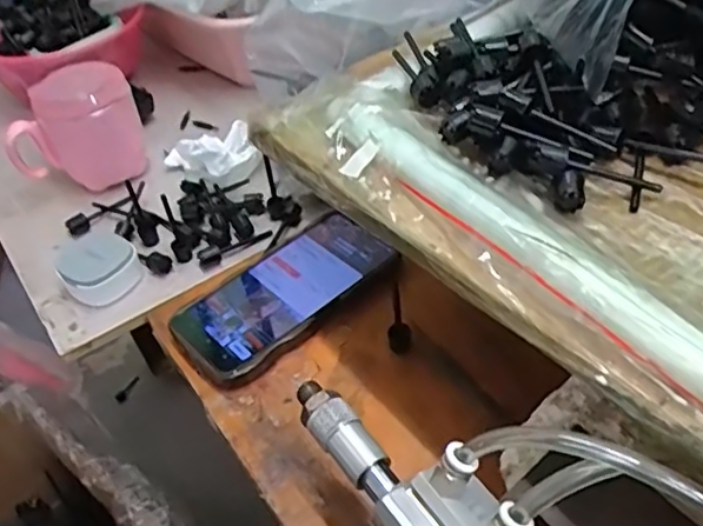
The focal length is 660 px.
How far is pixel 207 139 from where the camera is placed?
22.63 inches

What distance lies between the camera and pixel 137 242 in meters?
0.55

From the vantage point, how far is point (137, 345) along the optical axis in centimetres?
126.3

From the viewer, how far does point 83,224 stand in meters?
0.56

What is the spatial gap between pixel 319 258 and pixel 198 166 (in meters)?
0.15

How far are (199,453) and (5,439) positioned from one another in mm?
579

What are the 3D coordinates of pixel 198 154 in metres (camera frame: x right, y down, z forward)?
(-0.130, -0.092, 0.562)

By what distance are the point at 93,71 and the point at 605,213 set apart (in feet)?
1.32

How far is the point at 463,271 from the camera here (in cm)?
30.4

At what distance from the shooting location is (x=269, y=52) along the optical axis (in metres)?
0.52

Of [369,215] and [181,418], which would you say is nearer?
[369,215]

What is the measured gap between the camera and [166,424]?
1.31 metres

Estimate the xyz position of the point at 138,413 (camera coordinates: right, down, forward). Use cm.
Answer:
(-42.1, 29.8, 130.4)

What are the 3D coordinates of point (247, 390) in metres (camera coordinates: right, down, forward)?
(-0.067, 0.083, 0.430)

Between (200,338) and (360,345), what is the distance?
0.11 meters

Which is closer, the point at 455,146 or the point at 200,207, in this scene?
the point at 455,146

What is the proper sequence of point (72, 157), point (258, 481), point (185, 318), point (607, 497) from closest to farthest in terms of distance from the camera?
point (607, 497)
point (258, 481)
point (185, 318)
point (72, 157)

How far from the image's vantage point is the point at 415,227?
0.33 meters

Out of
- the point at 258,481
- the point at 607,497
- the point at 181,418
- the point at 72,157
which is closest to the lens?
the point at 607,497

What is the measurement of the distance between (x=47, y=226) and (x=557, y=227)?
1.466ft

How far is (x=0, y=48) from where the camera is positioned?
0.61m

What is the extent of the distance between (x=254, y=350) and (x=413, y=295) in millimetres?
116

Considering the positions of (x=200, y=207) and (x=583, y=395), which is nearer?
(x=583, y=395)
